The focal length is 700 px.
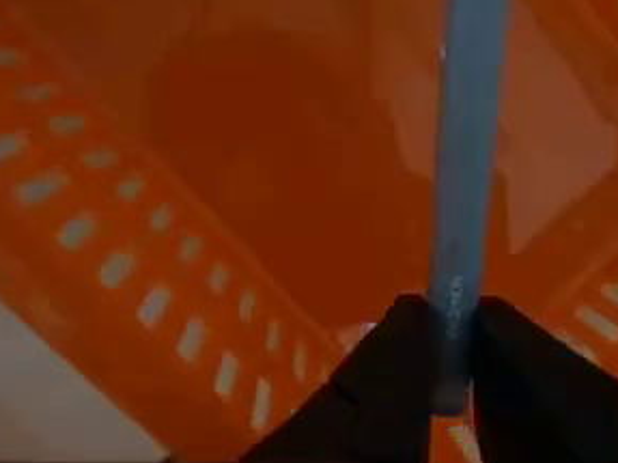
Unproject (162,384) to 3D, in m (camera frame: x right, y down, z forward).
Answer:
(-0.018, 0.019, 0.089)

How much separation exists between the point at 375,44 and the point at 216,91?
3.1cm

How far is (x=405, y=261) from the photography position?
138 mm

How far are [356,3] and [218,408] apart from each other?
0.08m

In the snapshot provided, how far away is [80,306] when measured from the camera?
8.5 centimetres

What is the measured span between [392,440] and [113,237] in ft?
0.18

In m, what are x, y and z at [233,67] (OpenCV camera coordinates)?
(-0.013, -0.030, 0.129)

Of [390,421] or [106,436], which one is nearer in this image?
[390,421]

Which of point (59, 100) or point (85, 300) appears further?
point (59, 100)

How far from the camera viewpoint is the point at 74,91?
0.12 meters

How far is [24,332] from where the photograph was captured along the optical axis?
0.14 m

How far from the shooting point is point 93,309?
3.41 inches

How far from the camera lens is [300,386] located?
122 millimetres

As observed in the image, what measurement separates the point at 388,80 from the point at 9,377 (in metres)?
0.09

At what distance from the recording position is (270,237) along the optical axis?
135 millimetres

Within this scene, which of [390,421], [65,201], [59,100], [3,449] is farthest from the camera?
[3,449]

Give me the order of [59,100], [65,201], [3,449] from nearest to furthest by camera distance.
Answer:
[65,201] → [59,100] → [3,449]

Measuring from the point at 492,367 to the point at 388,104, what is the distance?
0.204 ft

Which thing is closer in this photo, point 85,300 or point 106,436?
point 85,300

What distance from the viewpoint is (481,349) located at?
9.2 cm

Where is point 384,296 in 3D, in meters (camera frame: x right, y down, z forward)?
(0.015, 0.013, 0.139)

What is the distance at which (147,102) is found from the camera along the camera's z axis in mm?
129

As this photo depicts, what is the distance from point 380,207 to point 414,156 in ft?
0.04
